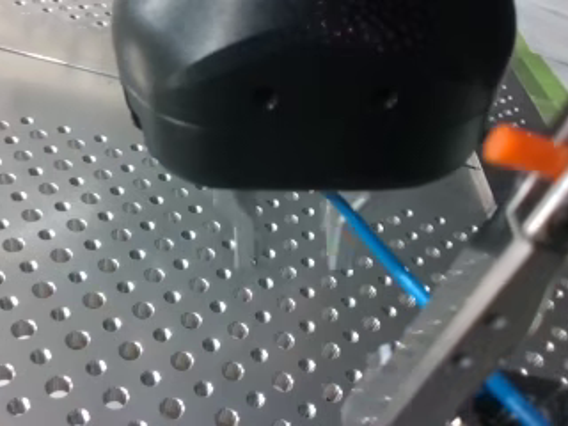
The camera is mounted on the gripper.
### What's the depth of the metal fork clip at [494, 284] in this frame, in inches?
About 2.1 inches

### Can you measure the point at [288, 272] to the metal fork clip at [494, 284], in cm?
About 20.7 centimeters

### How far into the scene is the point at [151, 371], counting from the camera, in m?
About 0.198 meters

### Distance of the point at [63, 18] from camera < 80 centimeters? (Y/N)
Y

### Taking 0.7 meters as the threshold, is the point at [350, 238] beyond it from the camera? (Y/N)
N

